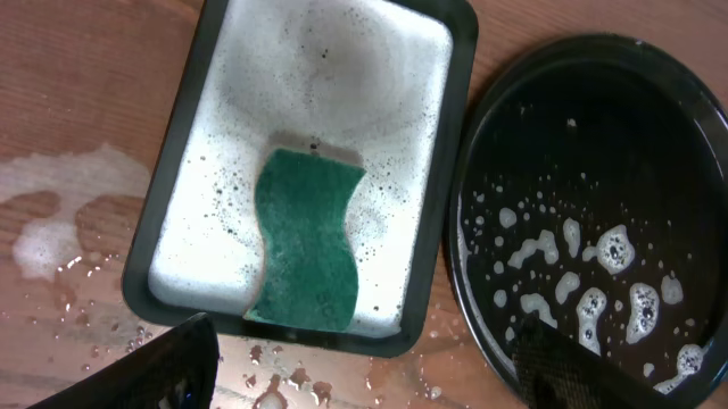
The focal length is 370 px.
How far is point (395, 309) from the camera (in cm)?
27.5
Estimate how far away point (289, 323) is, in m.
0.233
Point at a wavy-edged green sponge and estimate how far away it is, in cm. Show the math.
Location: (305, 244)
Opposite edges: (300, 329), (312, 155)
Size in pixels = sqrt((312 - 300)^2 + (329 - 155)^2) = 174 px
True size: about 11.3 cm
Depth = focal length * true size / size in pixels = 370 * 11.3 / 174 = 24.0 cm
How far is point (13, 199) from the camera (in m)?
0.227
